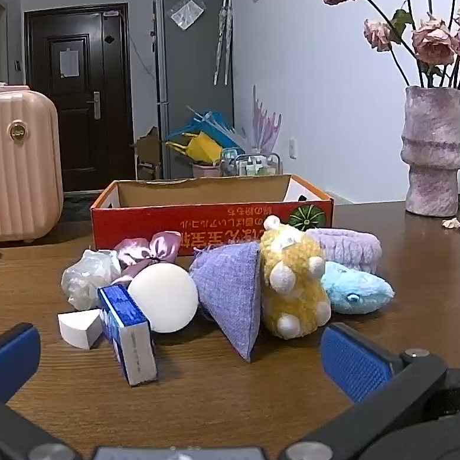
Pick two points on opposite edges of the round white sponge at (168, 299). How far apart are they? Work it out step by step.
Real span ≈ 6.1 cm
Edges: (147, 267), (185, 325)
Apparent span = √((185 - 147)² + (325 - 267)²) = 69 px
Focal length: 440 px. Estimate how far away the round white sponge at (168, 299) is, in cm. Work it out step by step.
Distance = focal length × real span / apparent span = 440 × 6.1 / 69 = 38.9 cm
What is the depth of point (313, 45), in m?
1.742
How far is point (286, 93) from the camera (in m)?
2.141
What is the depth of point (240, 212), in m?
0.585
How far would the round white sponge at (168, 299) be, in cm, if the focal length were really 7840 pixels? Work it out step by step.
Distance = focal length × real span / apparent span = 7840 × 6.1 / 69 = 693.1 cm
